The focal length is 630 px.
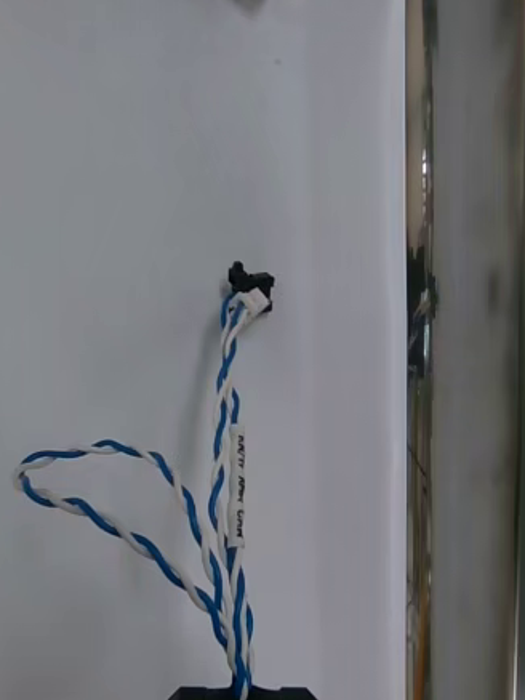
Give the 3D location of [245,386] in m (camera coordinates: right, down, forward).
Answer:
(-0.004, 0.009, 0.148)

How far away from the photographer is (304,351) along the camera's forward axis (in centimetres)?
15.0

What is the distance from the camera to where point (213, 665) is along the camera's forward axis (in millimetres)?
151

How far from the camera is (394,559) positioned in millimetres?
158

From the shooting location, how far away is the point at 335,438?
153mm

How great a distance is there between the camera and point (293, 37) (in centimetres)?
14.5

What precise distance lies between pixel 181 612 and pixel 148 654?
13mm

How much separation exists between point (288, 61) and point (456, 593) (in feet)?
0.422

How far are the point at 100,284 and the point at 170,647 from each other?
0.089 metres

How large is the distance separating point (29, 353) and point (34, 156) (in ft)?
0.139

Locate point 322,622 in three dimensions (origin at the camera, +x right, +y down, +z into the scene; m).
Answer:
(0.015, 0.069, 0.156)

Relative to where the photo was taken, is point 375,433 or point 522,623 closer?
point 522,623

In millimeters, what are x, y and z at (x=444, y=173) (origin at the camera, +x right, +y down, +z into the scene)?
(40, -39, 145)

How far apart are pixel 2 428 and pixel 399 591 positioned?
0.106 metres

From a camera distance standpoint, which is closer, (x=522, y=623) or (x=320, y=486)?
(x=522, y=623)

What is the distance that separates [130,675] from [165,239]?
0.105 metres

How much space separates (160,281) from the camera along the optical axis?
0.470 feet

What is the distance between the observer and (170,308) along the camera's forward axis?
0.473 ft

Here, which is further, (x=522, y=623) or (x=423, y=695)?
(x=423, y=695)

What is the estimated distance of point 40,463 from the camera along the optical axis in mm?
141

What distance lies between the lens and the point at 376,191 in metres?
0.151
